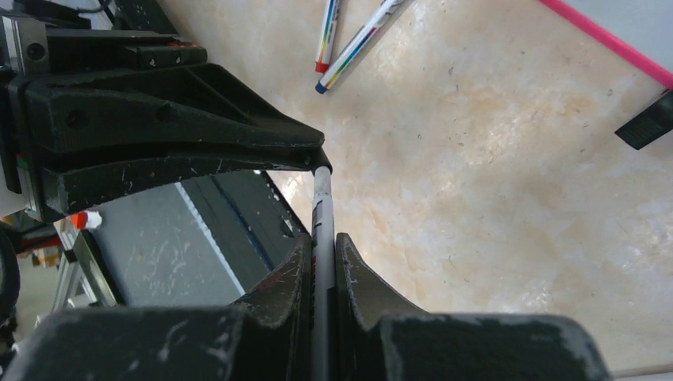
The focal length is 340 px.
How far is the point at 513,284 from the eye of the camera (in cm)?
21.5

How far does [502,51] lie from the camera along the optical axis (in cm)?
19.6

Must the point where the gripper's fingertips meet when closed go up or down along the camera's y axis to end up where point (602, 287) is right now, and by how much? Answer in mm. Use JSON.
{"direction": "down", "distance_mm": 32}

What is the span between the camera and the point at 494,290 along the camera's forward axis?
0.733 ft

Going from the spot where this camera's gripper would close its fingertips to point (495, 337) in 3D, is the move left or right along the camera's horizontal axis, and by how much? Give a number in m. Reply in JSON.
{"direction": "right", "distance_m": 0.019}

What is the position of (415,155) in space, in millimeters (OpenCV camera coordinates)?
(54, -25, 239)

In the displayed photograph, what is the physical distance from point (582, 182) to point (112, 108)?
227 mm

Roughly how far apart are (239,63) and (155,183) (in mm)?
205

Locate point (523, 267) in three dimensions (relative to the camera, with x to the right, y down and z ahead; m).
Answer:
(0.115, 0.046, 0.210)

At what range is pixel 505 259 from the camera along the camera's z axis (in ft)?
0.707

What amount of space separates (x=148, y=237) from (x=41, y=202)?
1.267 ft

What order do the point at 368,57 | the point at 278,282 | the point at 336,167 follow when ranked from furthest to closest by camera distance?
the point at 336,167
the point at 368,57
the point at 278,282

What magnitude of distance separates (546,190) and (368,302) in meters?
0.168

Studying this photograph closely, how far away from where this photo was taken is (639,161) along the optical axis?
17.0 centimetres

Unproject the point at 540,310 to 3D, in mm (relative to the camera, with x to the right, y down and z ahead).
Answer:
(125, 73, 209)

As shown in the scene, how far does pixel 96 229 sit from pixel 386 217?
0.569 metres

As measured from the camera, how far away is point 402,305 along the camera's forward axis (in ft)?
0.238

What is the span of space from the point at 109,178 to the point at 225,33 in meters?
0.240

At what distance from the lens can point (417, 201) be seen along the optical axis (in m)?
0.244

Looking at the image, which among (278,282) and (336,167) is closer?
(278,282)

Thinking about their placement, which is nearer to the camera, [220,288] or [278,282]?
[278,282]

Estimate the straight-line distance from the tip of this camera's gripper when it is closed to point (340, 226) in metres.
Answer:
0.139

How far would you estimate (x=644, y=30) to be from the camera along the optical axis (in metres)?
0.139

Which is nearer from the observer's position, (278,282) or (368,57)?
(278,282)

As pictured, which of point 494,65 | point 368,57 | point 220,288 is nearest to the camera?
point 494,65

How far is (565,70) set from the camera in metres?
0.181

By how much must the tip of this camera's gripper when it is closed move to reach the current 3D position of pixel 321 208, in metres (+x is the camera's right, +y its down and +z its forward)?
(-0.003, -0.013, 0.008)
